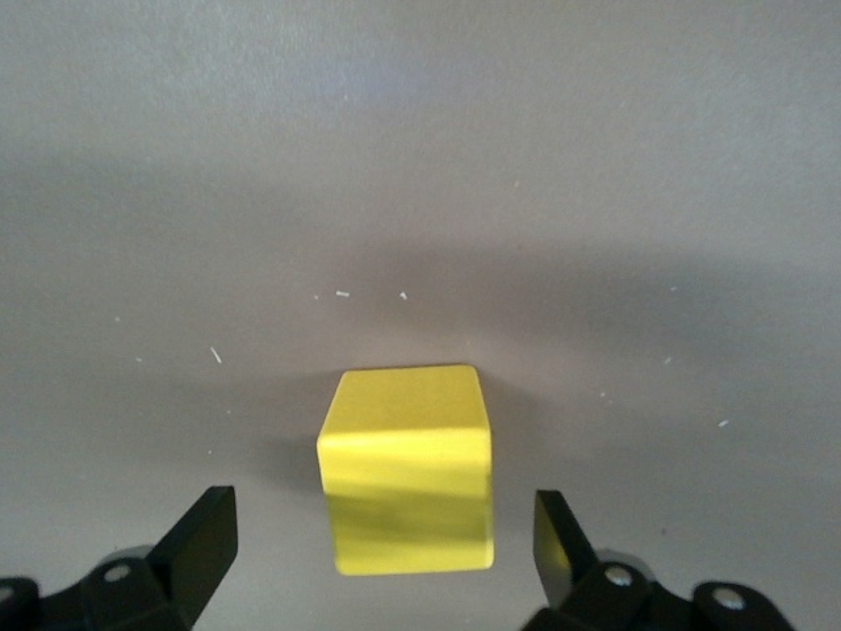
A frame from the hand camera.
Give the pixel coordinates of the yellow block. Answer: (409, 480)
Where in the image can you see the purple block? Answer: I can't see the purple block here.
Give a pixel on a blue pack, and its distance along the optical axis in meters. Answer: No blue pack in view, so I can't say.
